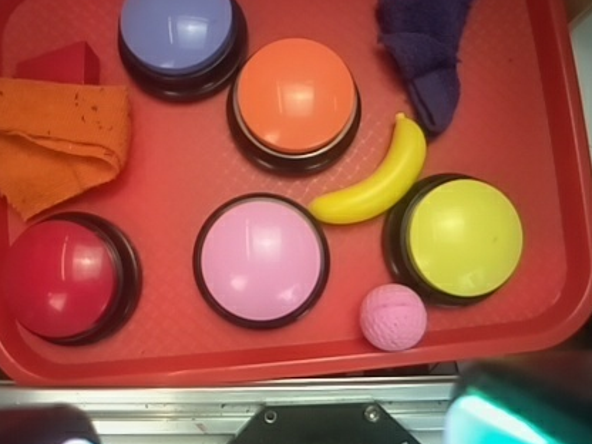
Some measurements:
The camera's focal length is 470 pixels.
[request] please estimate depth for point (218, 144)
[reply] That's 31.9 cm.
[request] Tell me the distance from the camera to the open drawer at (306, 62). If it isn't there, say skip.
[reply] skip
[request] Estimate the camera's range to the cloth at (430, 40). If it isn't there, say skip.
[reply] 31.3 cm or so.
